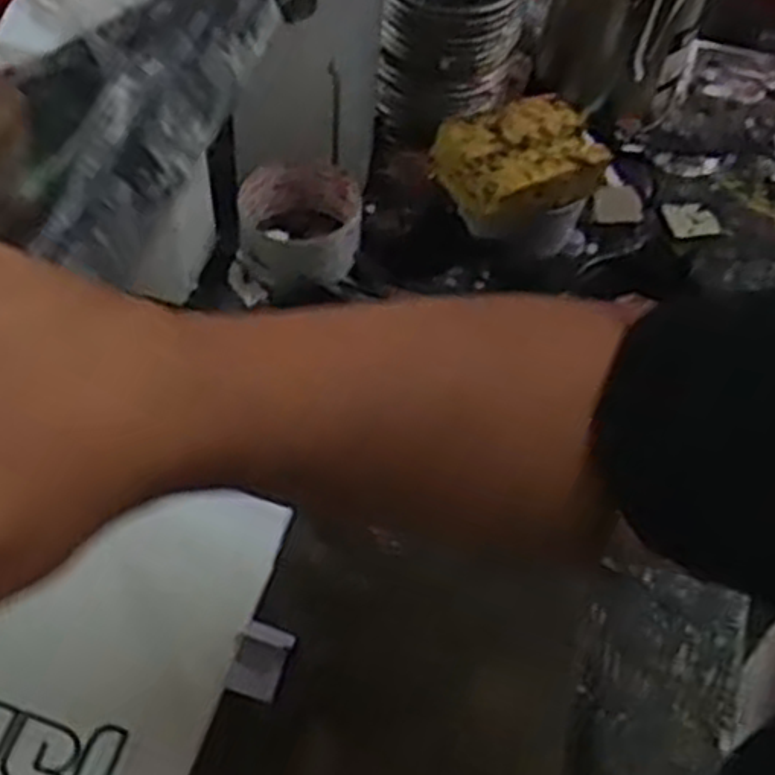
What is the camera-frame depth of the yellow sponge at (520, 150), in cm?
67.4
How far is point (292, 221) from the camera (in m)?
0.682
